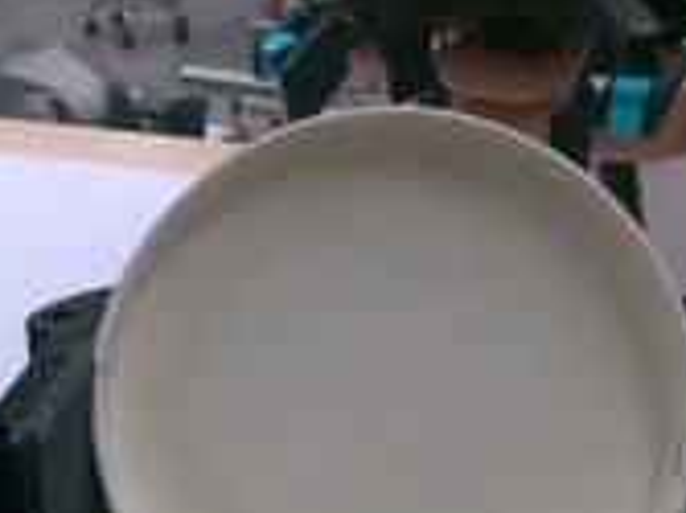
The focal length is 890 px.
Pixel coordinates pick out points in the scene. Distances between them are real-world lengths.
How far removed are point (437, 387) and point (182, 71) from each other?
2.98 metres

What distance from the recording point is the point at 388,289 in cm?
8.1

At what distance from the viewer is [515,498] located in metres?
0.08

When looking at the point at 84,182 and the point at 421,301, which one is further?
the point at 84,182

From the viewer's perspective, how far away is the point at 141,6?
370.1 cm

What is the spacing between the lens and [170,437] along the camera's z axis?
0.08 metres

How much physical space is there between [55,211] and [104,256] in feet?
0.22

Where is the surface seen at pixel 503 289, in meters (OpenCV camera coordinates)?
(0.014, 0.003, 0.081)

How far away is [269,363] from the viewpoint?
8.0cm

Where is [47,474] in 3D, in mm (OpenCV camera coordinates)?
(-24, 18, 71)

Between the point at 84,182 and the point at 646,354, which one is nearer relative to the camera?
the point at 646,354

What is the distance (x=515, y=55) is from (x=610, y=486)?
0.814 feet

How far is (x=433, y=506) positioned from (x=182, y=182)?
0.52 meters

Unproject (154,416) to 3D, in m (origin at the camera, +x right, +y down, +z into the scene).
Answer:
(-0.017, 0.015, 0.079)

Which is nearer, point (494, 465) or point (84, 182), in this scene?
point (494, 465)

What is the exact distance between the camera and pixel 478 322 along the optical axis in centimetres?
8.0

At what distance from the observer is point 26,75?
2.03 meters

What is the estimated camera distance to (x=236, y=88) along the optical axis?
2.82m

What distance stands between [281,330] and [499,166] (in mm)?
24

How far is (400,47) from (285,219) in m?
0.24

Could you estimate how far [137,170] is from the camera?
59.2 cm
